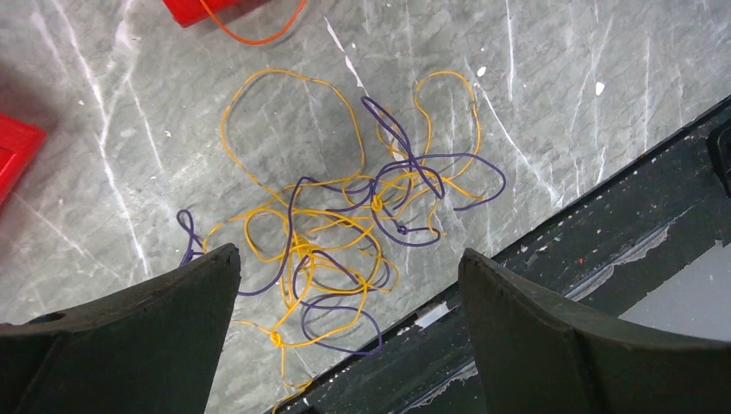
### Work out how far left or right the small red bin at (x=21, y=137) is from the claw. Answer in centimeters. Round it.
17 cm to the left, roughly.

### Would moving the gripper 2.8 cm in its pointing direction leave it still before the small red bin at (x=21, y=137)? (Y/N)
Y

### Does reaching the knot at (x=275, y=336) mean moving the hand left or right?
Left, no doubt.

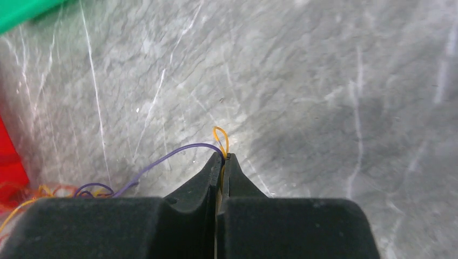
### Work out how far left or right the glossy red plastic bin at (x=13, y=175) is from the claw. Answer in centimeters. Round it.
25 cm to the left, roughly.

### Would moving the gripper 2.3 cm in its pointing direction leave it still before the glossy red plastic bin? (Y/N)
Y

